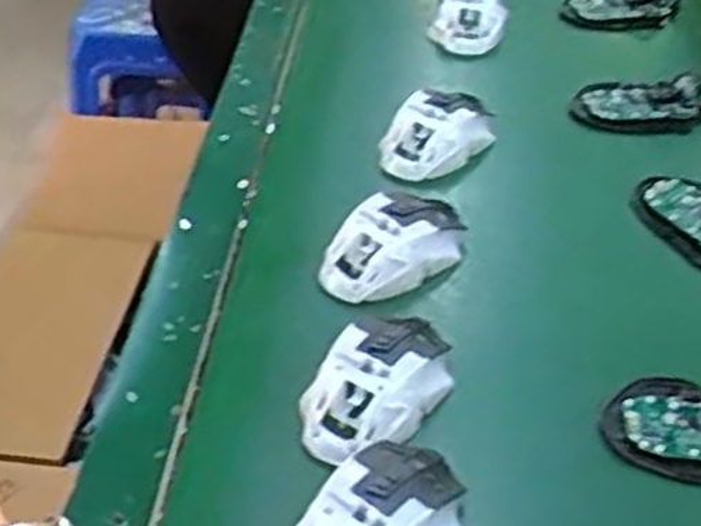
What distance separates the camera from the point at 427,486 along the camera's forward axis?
51.1 cm

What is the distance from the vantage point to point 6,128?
2.030 meters

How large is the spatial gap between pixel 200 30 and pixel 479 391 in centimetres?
98.9

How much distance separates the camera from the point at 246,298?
0.674 meters

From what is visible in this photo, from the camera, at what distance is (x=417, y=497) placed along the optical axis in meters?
0.499

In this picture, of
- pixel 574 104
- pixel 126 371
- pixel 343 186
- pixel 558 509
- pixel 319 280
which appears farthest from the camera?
pixel 574 104

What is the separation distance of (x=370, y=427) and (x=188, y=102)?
1402mm

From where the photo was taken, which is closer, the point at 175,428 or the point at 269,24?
the point at 175,428

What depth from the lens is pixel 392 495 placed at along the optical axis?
1.629 feet

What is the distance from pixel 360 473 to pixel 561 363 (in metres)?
0.173

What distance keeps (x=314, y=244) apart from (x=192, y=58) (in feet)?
2.816

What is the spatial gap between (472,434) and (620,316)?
0.143 meters

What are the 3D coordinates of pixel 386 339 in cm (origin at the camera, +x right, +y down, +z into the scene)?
(2.2, 4.6, 59.0)

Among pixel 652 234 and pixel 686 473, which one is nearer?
pixel 686 473

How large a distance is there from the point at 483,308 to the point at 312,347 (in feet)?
0.387

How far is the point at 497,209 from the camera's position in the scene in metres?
0.714

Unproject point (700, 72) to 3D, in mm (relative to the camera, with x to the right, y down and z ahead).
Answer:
(293, -160, 826)

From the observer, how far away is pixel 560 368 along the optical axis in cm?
61.4

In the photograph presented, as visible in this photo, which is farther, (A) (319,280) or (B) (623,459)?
(A) (319,280)

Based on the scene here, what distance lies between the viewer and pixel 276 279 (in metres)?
0.680

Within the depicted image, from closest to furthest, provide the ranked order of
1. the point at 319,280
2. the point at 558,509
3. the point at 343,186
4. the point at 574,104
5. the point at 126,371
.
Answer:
1. the point at 558,509
2. the point at 126,371
3. the point at 319,280
4. the point at 343,186
5. the point at 574,104

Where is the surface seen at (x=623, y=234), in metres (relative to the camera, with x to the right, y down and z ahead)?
(0.196, -0.021, 0.708)

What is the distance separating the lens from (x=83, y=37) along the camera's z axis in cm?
155.0
